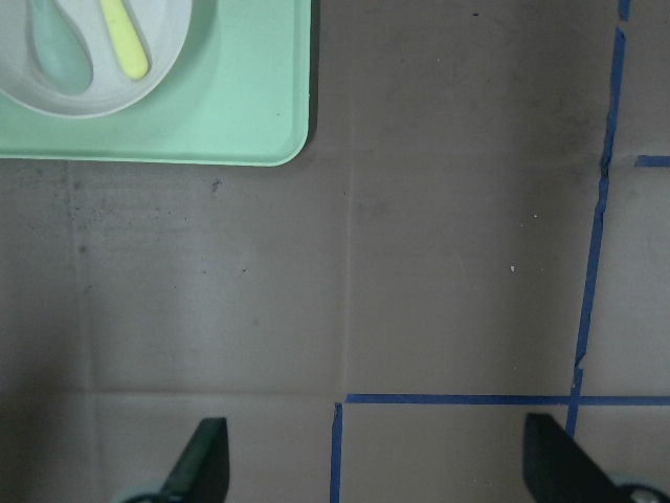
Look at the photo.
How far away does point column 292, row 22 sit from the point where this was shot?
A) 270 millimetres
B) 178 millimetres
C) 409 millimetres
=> C
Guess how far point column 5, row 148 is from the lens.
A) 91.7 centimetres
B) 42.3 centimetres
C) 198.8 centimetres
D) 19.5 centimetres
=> B
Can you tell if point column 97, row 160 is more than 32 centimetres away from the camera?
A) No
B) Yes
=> B
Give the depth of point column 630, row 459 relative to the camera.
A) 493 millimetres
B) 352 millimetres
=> A
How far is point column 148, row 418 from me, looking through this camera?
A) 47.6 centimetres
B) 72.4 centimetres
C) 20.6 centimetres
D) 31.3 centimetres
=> A
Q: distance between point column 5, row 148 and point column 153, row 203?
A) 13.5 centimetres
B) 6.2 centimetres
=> A
